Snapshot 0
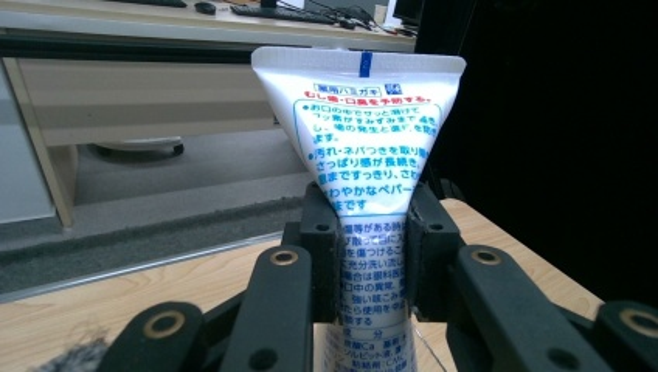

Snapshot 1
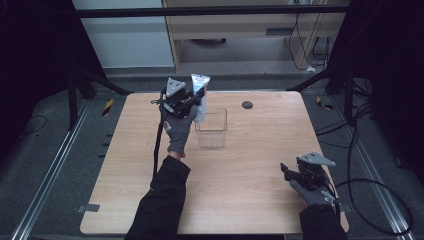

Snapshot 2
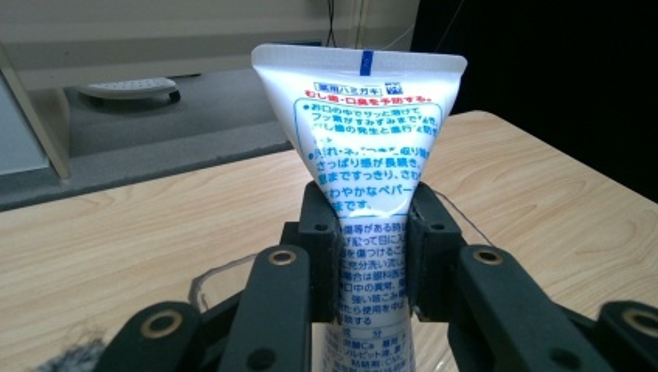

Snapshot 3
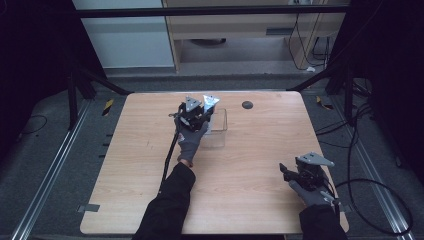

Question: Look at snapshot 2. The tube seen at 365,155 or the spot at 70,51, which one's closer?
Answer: The tube seen at 365,155.

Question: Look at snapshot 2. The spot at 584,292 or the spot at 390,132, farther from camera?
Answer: The spot at 584,292.

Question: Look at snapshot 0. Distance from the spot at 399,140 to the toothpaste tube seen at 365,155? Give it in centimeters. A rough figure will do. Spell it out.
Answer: One centimetre.

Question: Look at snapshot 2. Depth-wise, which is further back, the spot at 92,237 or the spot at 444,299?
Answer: The spot at 92,237.

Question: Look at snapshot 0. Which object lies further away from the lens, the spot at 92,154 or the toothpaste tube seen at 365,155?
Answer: The spot at 92,154.

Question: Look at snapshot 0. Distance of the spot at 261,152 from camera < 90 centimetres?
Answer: No.

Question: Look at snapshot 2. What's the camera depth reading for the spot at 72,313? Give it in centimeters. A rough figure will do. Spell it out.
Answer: Twenty-one centimetres.

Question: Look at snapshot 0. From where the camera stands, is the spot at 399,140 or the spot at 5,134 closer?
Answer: The spot at 399,140.

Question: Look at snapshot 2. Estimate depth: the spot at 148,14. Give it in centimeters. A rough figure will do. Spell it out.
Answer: One hundred three centimetres.

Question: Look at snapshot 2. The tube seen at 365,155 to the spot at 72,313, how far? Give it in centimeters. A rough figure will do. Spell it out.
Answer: Twenty-three centimetres.

